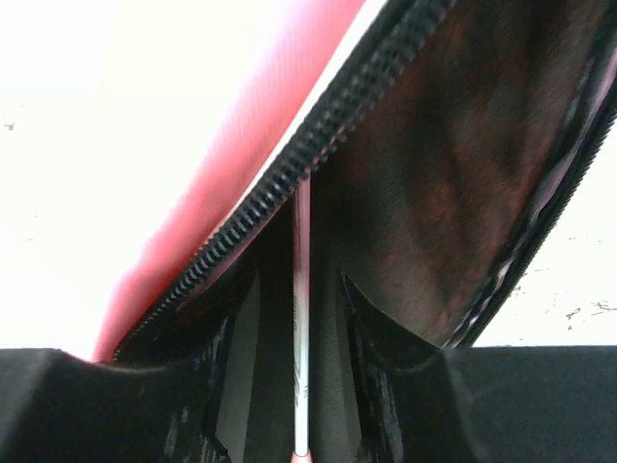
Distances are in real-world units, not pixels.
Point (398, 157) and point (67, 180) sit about 219 mm from each other.
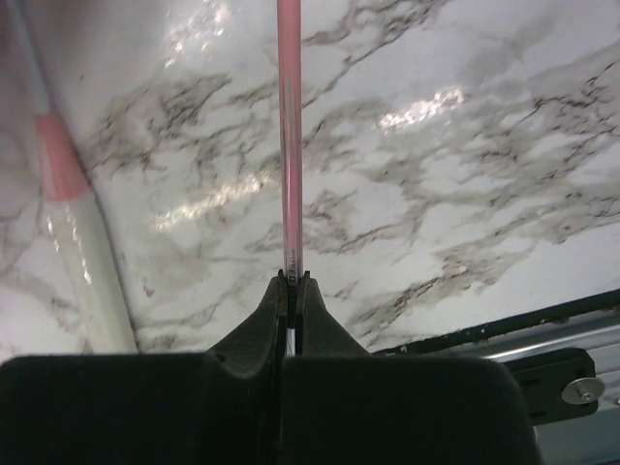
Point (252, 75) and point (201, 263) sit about 121 mm from each other.
